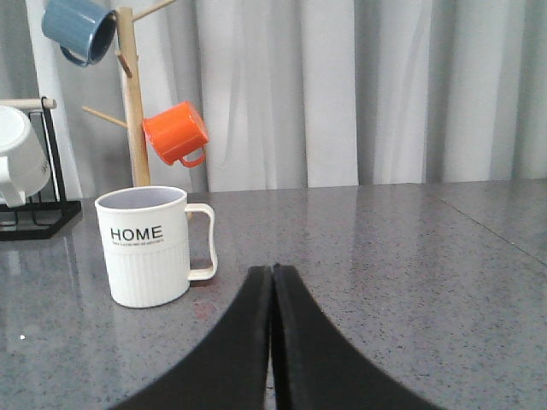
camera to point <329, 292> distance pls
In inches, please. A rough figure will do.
About 16 in
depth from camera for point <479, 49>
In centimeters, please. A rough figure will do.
About 71 cm
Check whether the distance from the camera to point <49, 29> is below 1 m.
Yes
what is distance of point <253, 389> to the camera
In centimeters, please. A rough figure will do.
About 6 cm
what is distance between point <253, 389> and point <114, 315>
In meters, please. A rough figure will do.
About 0.36 m
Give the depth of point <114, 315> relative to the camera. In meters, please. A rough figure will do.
About 0.38 m
